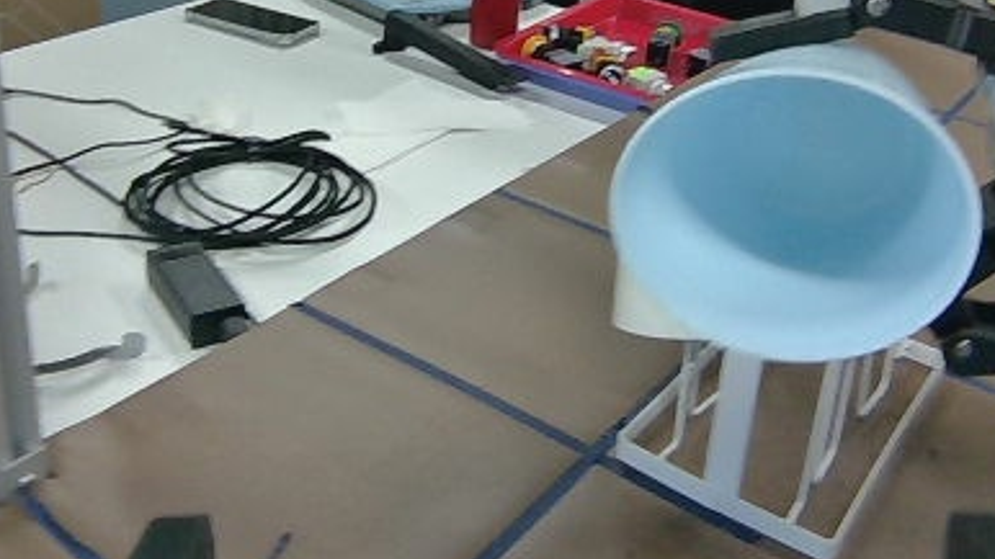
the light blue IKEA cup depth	32 cm
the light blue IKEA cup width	9 cm
